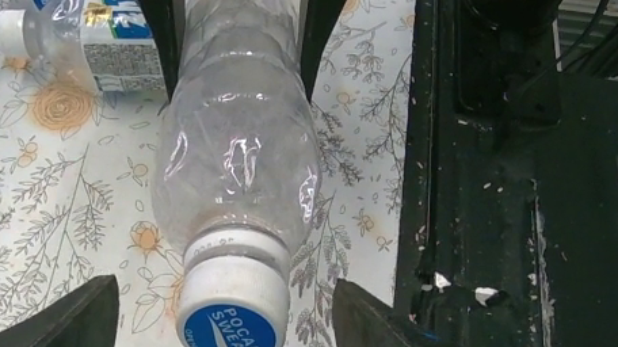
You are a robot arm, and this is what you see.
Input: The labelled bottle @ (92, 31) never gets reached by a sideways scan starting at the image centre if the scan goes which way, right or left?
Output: Right
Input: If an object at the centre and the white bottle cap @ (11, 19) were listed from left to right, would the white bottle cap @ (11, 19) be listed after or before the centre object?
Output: Before
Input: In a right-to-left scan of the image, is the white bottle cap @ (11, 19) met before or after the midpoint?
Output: After
